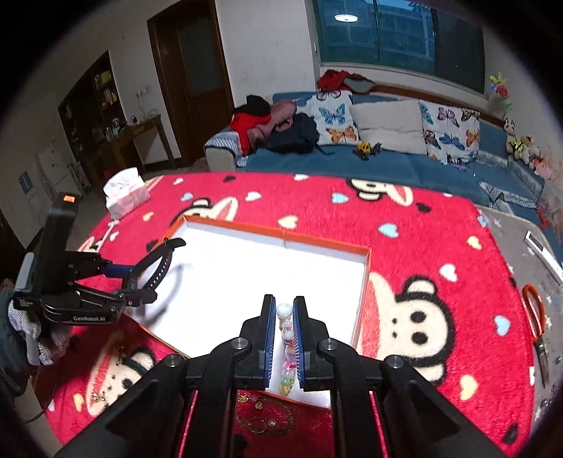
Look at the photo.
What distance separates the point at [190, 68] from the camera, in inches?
67.7
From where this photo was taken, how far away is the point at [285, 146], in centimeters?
132.6
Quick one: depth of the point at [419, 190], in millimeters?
379
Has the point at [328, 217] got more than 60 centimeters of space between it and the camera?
no
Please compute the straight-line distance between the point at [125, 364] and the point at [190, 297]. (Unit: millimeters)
139
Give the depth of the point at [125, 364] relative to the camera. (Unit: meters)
0.195
